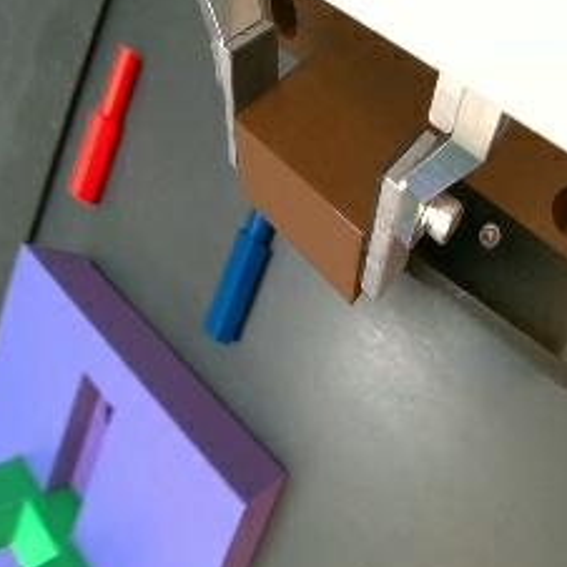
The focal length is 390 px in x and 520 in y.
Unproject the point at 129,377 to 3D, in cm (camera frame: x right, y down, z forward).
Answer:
(-9.5, 4.3, 24.1)

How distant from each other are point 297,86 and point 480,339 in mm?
137

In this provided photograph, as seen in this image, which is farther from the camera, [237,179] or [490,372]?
[237,179]

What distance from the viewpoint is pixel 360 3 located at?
7.7cm

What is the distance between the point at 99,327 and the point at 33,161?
0.18 metres

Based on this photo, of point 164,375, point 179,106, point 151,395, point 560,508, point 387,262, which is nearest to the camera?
point 387,262

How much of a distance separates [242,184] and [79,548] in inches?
8.42

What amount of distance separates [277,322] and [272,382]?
3.0cm

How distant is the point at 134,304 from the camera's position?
31.6cm

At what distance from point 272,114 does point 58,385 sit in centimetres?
21.5

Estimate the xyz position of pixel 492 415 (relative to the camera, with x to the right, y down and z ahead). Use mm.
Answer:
(109, 51, 202)

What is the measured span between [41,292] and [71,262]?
37mm

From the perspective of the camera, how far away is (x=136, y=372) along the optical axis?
243mm

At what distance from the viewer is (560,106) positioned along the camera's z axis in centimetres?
6.0

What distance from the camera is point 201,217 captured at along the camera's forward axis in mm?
292

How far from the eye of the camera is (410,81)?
6.42 inches

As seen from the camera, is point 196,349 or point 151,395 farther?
point 196,349

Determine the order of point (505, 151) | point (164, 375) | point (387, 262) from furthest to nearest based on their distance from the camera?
1. point (164, 375)
2. point (505, 151)
3. point (387, 262)

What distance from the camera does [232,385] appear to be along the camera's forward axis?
0.27 m

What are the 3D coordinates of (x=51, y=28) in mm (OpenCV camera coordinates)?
(-199, -164, 336)

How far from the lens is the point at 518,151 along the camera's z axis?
0.508 feet

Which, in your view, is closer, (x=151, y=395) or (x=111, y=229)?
(x=151, y=395)

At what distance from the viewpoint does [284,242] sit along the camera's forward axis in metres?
0.26
